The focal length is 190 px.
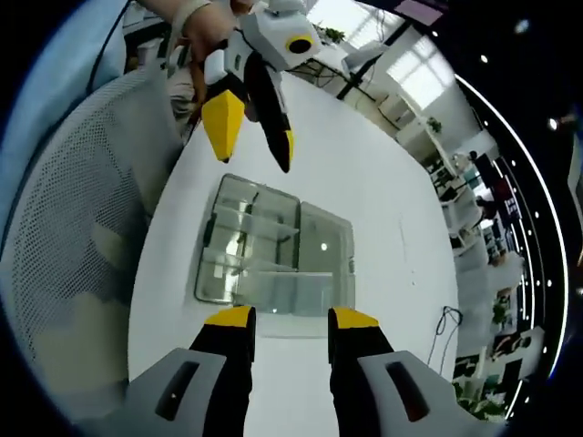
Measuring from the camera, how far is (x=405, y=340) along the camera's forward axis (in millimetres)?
348

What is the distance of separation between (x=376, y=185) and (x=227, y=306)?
49.0 centimetres

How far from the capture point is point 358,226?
39.7 centimetres

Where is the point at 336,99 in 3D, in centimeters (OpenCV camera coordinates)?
(18.5, -51.5, 67.3)

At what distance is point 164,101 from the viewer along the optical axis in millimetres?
180

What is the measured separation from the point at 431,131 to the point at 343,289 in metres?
4.25

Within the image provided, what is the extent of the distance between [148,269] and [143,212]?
82mm

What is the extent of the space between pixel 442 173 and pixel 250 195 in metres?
4.11

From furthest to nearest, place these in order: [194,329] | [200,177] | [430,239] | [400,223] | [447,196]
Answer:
[447,196]
[430,239]
[400,223]
[200,177]
[194,329]

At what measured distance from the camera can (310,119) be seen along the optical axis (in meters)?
0.48

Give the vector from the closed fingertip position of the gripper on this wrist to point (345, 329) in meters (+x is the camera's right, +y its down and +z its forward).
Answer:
(0.021, -0.012, -0.047)

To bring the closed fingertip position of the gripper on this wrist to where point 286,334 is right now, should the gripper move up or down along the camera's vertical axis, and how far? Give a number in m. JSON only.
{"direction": "down", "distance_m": 0.091}

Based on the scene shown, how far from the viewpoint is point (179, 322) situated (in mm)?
178

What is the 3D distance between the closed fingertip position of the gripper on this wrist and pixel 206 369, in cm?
8.6

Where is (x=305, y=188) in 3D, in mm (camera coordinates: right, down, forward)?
(25, -64, 361)

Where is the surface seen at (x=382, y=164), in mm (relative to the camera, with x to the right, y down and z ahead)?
(314, -204, 601)

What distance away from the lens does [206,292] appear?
0.683 feet

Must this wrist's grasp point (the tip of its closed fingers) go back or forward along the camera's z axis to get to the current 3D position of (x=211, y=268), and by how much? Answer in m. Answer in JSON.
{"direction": "forward", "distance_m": 0.099}

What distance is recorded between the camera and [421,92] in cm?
319.7

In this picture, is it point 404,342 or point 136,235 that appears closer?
point 136,235

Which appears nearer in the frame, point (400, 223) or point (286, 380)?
point (286, 380)

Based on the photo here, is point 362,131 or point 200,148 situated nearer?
point 200,148

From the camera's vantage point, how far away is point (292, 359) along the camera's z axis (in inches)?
8.83

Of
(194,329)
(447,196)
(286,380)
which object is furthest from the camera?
(447,196)

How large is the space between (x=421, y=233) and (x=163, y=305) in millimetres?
731

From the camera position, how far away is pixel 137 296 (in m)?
0.16

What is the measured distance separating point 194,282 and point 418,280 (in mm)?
559
